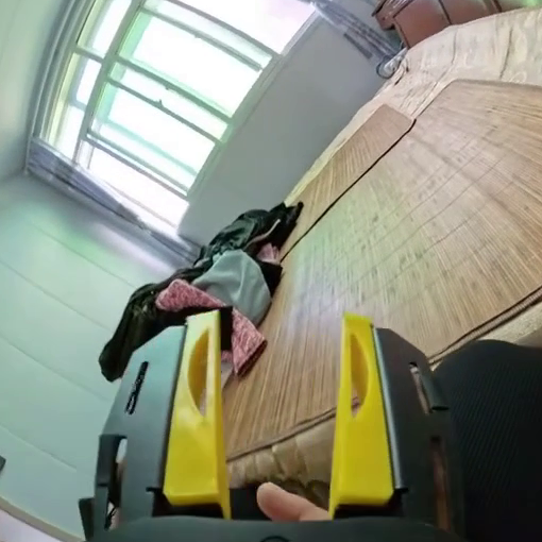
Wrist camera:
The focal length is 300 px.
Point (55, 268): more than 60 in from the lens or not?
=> Yes.
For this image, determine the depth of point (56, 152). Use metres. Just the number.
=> 2.706
